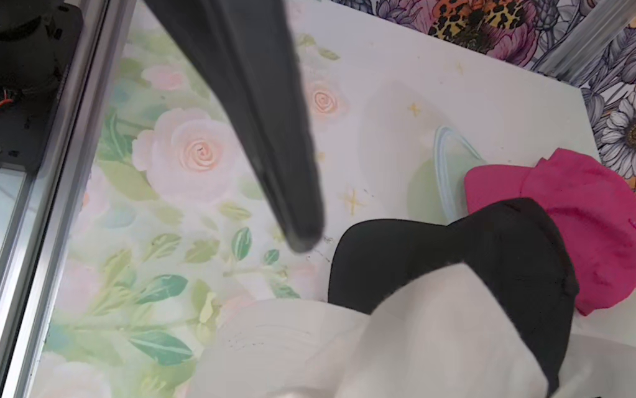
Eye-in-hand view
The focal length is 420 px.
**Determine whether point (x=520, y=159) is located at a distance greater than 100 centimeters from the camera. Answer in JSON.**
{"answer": false}

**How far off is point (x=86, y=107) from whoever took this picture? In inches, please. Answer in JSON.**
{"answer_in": 17.5}

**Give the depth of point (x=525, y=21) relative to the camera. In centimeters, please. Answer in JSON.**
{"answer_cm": 73.7}

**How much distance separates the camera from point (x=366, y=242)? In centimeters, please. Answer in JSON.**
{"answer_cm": 42.6}

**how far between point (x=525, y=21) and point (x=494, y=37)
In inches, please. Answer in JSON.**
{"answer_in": 1.9}

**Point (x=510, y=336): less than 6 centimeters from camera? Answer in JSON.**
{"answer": false}

